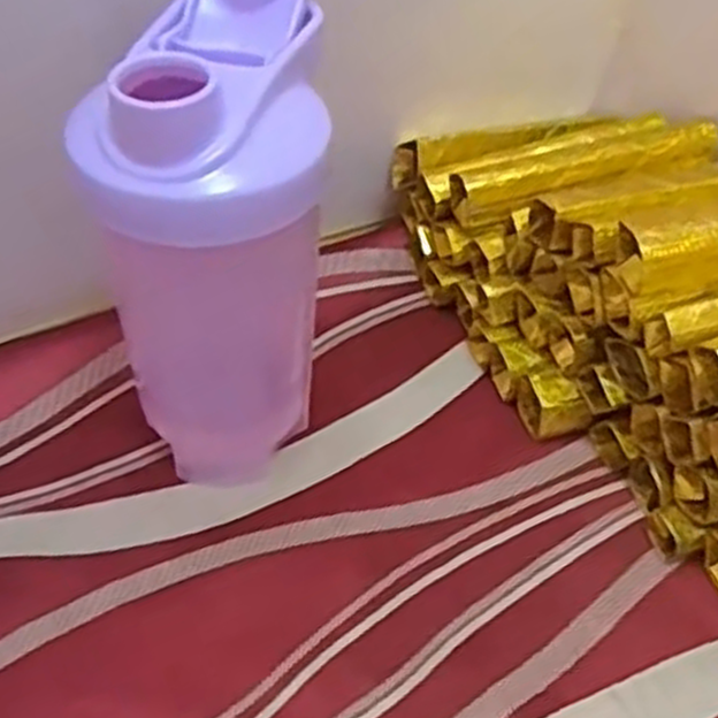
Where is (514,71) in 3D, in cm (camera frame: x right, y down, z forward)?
(8.1, -15.0, 50.2)

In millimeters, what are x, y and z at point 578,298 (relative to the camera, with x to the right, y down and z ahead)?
(93, -25, 398)

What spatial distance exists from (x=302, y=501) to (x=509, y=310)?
132 millimetres

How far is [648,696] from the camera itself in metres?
0.321

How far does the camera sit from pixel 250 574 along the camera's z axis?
0.351 metres

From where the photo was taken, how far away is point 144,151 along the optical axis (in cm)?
27.4

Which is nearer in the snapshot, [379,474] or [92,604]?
[92,604]

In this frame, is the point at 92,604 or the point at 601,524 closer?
the point at 92,604

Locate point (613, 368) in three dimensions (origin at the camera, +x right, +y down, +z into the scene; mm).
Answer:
(105, 5, 384)

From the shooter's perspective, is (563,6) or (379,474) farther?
(563,6)

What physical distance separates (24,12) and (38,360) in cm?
15.0

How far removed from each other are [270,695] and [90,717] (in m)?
0.064

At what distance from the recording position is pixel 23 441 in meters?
0.391

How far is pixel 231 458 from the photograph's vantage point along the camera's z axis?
0.377m

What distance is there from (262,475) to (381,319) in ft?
0.390

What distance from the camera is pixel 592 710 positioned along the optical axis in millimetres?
315

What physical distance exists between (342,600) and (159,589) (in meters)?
0.072

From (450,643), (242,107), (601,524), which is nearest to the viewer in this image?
(242,107)

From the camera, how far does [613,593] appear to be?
0.353 m

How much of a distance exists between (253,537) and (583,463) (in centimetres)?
14.7

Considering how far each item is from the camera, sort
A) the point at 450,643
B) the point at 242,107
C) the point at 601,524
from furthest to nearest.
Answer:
the point at 601,524
the point at 450,643
the point at 242,107

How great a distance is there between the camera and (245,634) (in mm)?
331

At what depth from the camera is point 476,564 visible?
35.9 centimetres
